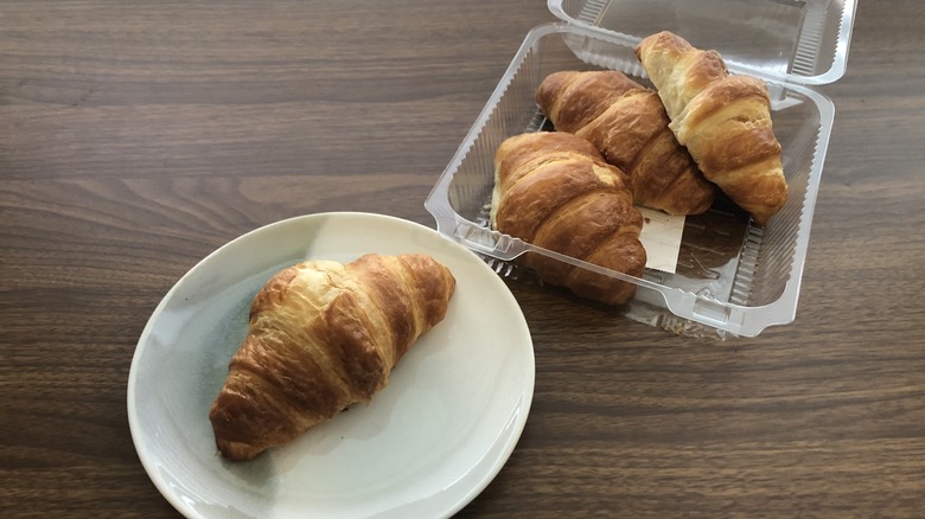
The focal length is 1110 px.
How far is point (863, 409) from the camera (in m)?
0.54
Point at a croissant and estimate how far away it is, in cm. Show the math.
Pixel: (323, 345)
Edge pixels: (214, 430), (434, 260)
Apparent size = sqrt((434 - 214)^2 + (430 - 260)^2) = 278 px
Physical size ≈ 13.0 cm
Depth = focal length * physical size / apparent size = 1110 * 13.0 / 278 = 51.9 cm
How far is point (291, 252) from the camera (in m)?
0.58
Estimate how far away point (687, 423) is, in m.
0.53
